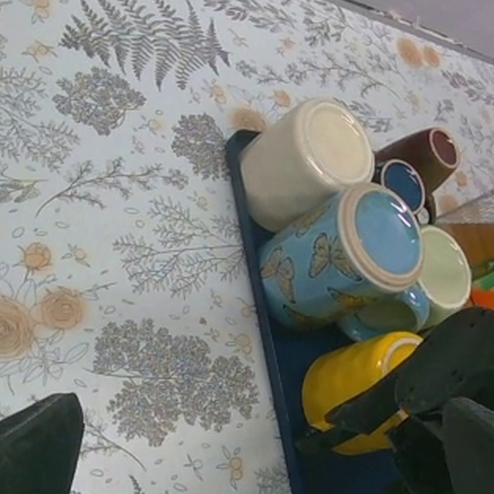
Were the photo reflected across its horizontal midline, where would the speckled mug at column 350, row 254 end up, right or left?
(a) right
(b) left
a
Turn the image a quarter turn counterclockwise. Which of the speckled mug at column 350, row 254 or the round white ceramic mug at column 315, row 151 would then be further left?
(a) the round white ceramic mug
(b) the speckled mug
a
